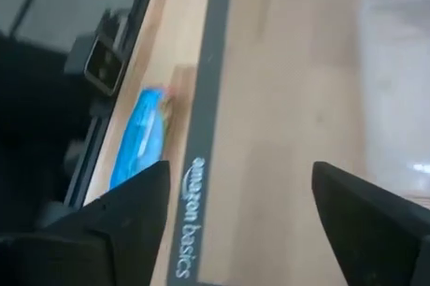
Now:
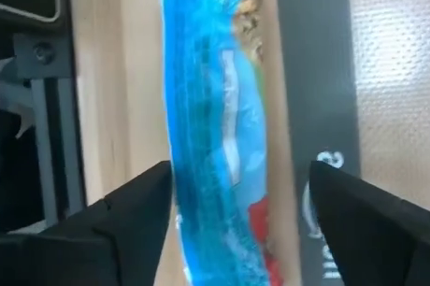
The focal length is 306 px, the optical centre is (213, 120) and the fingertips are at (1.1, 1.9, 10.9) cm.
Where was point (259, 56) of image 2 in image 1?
[166, 119]
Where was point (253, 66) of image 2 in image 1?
[163, 122]
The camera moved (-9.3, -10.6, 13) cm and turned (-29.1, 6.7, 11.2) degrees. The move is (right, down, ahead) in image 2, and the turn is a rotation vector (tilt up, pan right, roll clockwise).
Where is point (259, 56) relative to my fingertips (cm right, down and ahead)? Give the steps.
Match in image 1: (166, 119)
Lens distortion: small
With the camera's turn undone = (166, 119) rotated by (29.1, -6.7, -11.2) degrees = (102, -37)
Disparity in x = 102 - 259 = -157 px
Pixels from centre = 102 - 213 = -111 px
Depth = (focal length * move right - pixels from centre * move ahead) / disparity = (306 * (-9.3) - (-111) * 13) / (-157) = (-2845.8 - (-1443)) / (-157) = -1402.8 / (-157) = 8.9 cm
Right of the camera = (x - centre x) * depth / focal length = (259 - 213) * 8.9 / 306 = 1.3 cm
Down from the camera = (y - centre y) * depth / focal length = (56 - 120) * 8.9 / 306 = -1.9 cm
Offset = (right, down, depth) - fingertips = (1.3, -1.9, 8.9) - (1.1, 1.9, 10.9) = (0.2, -3.8, -2.0) cm
Between the fingers? no
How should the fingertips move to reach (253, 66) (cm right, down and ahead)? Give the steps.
Match in image 1: (163, 122)
Lens distortion: small
With the camera's turn undone = (163, 122) rotated by (29.1, -6.7, -11.2) degrees = (100, -33)
Disparity in x = 100 - 253 = -153 px
Pixels from centre = 100 - 213 = -113 px
Depth = (focal length * move right - pixels from centre * move ahead) / disparity = (306 * (-9.3) - (-113) * 13) / (-153) = (-2845.8 - (-1469)) / (-153) = -1376.8 / (-153) = 9.0 cm
Right of the camera = (x - centre x) * depth / focal length = (253 - 213) * 9.0 / 306 = 1.2 cm
Down from the camera = (y - centre y) * depth / focal length = (66 - 120) * 9.0 / 306 = -1.6 cm
Offset = (right, down, depth) - fingertips = (1.2, -1.6, 9.0) - (1.1, 1.9, 10.9) = (0.1, -3.5, -1.9) cm
Between the fingers? no
